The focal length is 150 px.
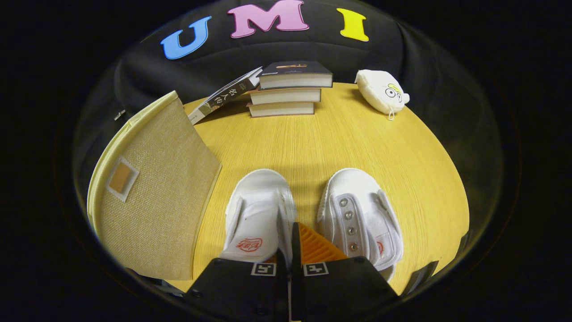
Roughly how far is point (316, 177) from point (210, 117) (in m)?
0.40

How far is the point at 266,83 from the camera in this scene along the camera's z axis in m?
0.28

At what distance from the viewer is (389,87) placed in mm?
278

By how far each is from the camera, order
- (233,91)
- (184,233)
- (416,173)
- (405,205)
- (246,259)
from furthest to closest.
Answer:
(233,91), (416,173), (405,205), (184,233), (246,259)

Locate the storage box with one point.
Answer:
[152,201]

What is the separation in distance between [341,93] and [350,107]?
0.12 m

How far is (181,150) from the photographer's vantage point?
15.0 cm

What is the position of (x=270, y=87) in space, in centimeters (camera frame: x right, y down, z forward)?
(-4.6, -20.8, 28.8)

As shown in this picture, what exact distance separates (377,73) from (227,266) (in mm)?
547

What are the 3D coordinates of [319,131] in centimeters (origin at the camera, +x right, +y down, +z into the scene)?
(6.3, -8.6, 29.9)

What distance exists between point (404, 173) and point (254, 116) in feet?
1.24

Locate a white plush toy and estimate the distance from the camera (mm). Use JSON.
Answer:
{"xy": [382, 91], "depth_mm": 288}

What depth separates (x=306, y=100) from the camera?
31.1cm

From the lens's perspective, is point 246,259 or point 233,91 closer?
point 246,259

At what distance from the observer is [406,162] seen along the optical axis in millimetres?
221

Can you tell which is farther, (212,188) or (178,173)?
(212,188)

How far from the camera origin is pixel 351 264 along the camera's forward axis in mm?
57

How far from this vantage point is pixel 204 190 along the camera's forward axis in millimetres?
204

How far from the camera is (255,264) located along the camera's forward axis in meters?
0.06
